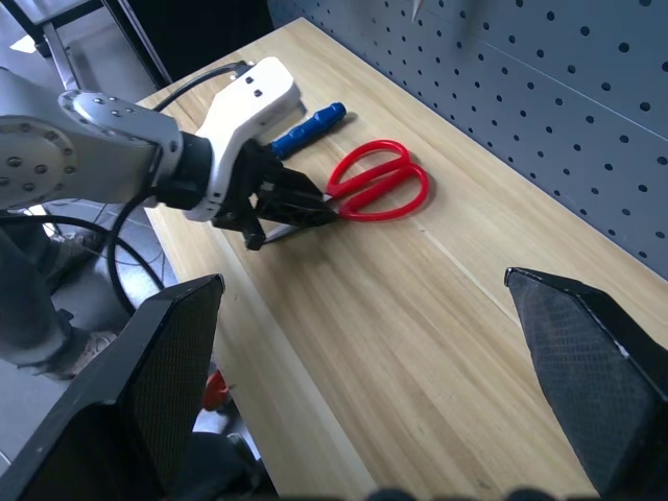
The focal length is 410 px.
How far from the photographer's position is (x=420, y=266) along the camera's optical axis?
32.3cm

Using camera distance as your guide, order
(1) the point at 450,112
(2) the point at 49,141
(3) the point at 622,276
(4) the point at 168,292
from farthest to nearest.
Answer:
(1) the point at 450,112, (3) the point at 622,276, (2) the point at 49,141, (4) the point at 168,292

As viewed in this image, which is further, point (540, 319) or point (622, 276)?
point (622, 276)

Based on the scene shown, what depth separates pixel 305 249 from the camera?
0.349m

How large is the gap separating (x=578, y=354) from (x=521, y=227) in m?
0.274

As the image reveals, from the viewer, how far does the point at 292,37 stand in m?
0.541

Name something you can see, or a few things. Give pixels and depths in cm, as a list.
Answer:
- blue-handled screwdriver (308, 127): 41.2 cm

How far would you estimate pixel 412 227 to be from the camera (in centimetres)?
34.3

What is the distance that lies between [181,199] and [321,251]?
119 millimetres

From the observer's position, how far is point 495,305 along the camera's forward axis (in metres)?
0.296

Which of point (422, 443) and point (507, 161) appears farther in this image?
point (507, 161)

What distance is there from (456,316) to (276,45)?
1.411ft

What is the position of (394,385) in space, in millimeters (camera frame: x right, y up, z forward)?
(44, -92, 280)

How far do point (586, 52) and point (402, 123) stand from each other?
188 millimetres

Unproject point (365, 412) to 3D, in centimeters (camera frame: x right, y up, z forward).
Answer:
(2.4, -10.8, 27.5)

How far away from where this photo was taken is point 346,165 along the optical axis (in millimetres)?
388

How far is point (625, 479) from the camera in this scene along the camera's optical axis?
0.213 feet

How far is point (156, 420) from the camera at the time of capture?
0.067 metres
